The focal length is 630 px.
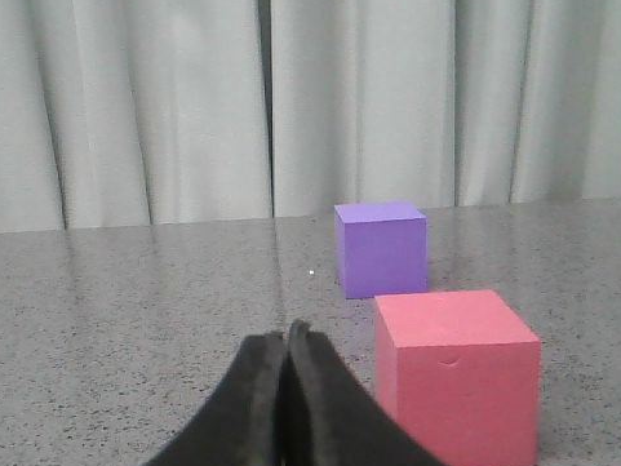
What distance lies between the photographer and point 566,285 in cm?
49.2

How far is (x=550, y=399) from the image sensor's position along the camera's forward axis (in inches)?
13.29

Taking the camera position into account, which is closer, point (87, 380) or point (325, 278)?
point (87, 380)

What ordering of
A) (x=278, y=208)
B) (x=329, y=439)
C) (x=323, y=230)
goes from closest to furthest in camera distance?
(x=329, y=439), (x=323, y=230), (x=278, y=208)

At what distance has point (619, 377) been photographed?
0.358 metres

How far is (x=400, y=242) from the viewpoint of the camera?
468mm

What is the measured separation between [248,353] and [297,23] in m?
0.622

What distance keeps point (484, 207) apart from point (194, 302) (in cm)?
38.9

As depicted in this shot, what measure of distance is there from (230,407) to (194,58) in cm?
64.8

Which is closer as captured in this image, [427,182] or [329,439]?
[329,439]

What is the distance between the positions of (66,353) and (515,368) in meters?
0.281

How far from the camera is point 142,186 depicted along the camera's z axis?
2.326 feet

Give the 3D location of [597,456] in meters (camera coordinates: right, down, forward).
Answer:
(0.127, 0.099, 0.291)

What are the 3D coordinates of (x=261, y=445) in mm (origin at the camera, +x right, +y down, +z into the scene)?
(-6, 25, 75)

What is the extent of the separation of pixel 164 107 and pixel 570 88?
452mm

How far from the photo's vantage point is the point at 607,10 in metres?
0.718

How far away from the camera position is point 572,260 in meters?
0.550

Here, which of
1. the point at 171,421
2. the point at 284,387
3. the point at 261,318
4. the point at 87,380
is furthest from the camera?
the point at 261,318

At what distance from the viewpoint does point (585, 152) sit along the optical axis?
2.478 feet

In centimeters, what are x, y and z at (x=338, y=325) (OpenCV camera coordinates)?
(1.9, 6.3, 43.1)

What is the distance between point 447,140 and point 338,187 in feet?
0.435

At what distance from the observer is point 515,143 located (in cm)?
73.3
